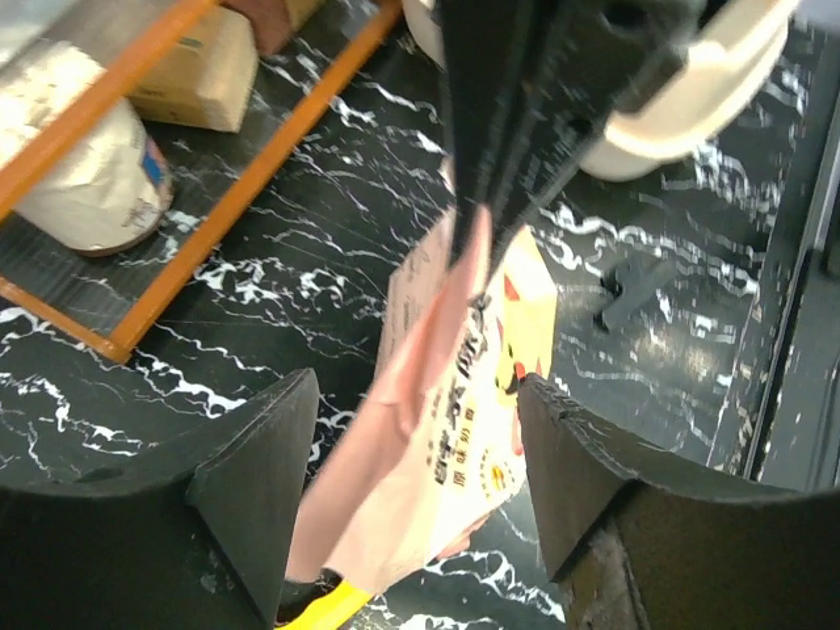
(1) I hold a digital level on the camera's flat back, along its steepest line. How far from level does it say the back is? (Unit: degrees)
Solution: 20°
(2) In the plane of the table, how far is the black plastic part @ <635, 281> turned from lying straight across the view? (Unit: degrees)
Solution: 40°
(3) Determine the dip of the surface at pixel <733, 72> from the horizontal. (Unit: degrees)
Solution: 80°
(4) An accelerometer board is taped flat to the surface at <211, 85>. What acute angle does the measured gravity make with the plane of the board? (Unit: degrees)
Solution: 73°
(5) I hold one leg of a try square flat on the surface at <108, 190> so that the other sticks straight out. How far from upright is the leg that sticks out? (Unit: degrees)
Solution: 85°
